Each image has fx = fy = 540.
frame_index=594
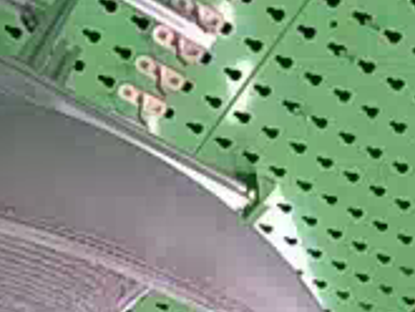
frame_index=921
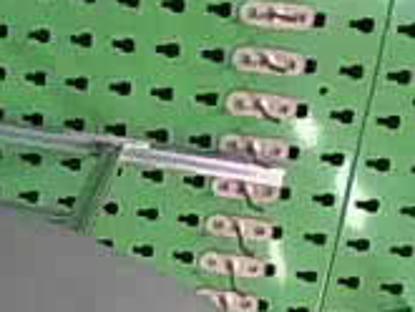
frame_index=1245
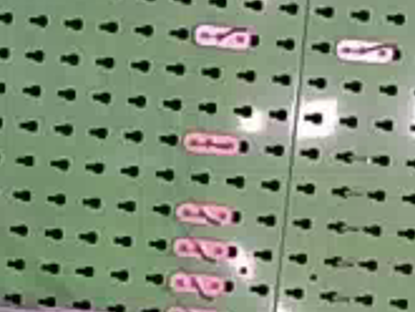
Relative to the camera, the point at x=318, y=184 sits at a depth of 81 centimetres.
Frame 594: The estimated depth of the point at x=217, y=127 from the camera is 83 centimetres.
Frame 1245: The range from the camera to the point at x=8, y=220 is 74 centimetres.
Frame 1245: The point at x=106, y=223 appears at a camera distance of 76 centimetres.
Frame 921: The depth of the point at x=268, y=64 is 62 centimetres.
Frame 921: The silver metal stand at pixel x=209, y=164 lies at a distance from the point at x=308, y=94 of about 13 centimetres.
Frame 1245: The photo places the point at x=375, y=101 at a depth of 82 centimetres.
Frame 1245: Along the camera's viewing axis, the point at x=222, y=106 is 78 centimetres out.
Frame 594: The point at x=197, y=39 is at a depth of 73 centimetres.
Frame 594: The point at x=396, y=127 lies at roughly 85 centimetres from the camera.
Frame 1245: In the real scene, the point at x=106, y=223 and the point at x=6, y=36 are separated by 30 centimetres, point to point.
